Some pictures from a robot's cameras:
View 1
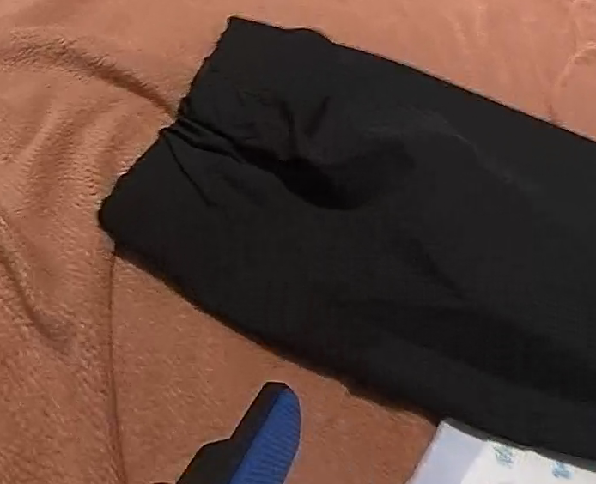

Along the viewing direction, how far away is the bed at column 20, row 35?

around 15.6 cm

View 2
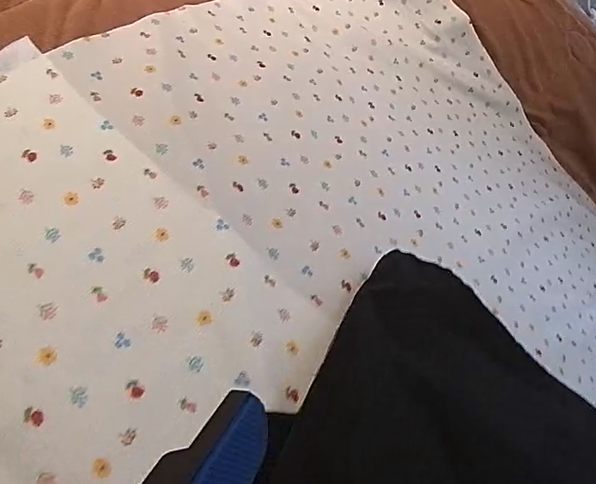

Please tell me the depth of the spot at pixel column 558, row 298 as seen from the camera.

around 44.3 cm

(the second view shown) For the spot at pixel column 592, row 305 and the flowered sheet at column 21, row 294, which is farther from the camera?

the spot at pixel column 592, row 305

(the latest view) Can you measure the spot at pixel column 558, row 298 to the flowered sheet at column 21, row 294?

around 43.2 cm

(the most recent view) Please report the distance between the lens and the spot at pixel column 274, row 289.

around 26.8 cm

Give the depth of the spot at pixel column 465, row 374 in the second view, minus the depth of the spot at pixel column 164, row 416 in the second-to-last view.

15.1 cm

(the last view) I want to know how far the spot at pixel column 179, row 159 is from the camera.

around 27.8 cm

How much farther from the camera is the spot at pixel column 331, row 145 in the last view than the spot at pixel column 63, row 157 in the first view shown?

22.9 cm

